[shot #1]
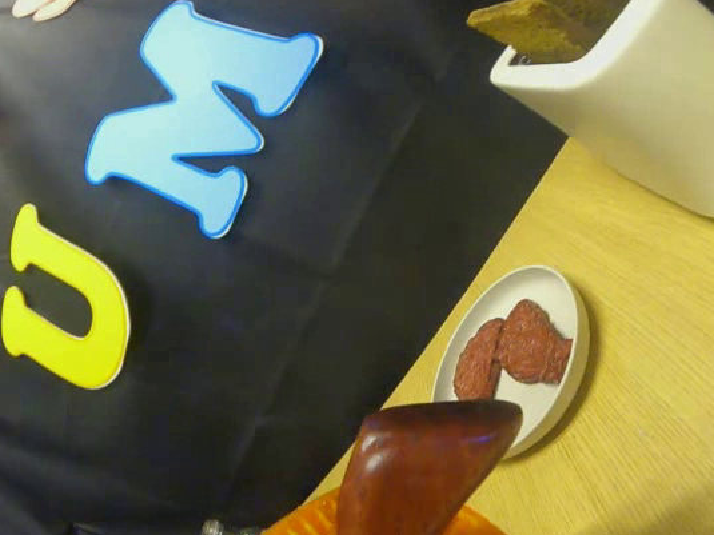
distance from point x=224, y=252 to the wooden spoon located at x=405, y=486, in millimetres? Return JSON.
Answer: {"result_mm": 594}
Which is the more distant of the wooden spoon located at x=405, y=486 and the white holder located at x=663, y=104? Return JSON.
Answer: {"result": "white holder"}
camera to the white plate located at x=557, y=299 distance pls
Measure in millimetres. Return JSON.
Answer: {"result_mm": 348}
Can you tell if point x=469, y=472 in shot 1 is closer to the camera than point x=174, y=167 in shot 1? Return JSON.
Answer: {"result": true}
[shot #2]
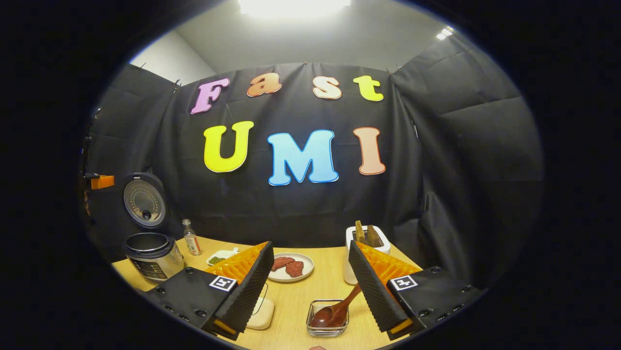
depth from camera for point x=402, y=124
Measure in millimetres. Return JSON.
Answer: {"result_mm": 826}
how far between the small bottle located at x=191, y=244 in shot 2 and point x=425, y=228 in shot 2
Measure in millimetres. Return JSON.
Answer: {"result_mm": 1198}
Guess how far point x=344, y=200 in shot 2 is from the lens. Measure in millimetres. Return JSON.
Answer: {"result_mm": 781}
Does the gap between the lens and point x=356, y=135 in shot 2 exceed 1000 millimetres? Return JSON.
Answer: {"result": false}
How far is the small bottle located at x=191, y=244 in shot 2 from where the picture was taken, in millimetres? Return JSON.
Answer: {"result_mm": 472}
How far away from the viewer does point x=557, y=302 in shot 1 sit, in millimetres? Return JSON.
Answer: {"result_mm": 346}
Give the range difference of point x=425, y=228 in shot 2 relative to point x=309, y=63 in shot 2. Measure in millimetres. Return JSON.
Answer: {"result_mm": -207}
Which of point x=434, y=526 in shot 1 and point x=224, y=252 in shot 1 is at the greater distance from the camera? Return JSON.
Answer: {"result": "point x=224, y=252 in shot 1"}
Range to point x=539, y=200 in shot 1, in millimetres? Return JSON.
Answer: {"result_mm": 493}
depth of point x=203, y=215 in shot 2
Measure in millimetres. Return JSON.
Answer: {"result_mm": 725}
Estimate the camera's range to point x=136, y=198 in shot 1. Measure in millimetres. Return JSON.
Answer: {"result_mm": 599}
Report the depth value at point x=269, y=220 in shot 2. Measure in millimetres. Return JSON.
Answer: {"result_mm": 748}
